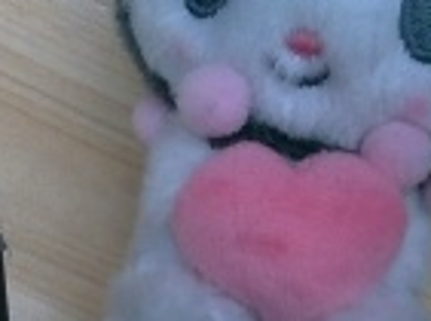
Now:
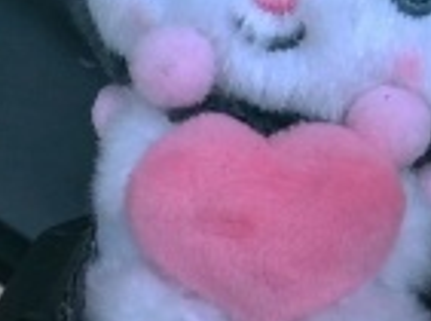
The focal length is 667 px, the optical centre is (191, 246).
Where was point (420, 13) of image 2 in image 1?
moved
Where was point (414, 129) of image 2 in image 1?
moved
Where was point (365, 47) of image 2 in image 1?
moved
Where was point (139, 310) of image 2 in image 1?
moved
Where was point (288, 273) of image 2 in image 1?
moved
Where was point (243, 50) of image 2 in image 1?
moved
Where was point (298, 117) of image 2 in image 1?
moved
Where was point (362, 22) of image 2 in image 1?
moved
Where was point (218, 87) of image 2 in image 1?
moved
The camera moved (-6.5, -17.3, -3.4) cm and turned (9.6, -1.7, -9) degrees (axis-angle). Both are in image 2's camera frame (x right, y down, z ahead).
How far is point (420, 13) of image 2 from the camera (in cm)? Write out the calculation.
Same point in image 1: it moved, so can't triangulate
Depth ≈ 6.6 cm
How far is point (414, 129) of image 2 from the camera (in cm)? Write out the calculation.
Same point in image 1: it moved, so can't triangulate
Depth ≈ 6.8 cm
